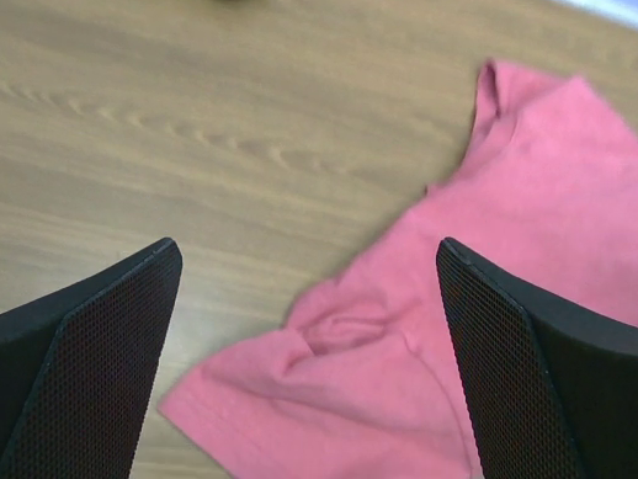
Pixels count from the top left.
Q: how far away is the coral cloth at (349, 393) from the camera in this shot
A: Approximately 33.0 cm.
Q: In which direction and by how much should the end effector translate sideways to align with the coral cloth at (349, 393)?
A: Right: 2.2 cm.
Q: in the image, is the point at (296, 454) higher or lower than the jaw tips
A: Lower.
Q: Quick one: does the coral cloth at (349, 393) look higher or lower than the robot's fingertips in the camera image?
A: Lower.
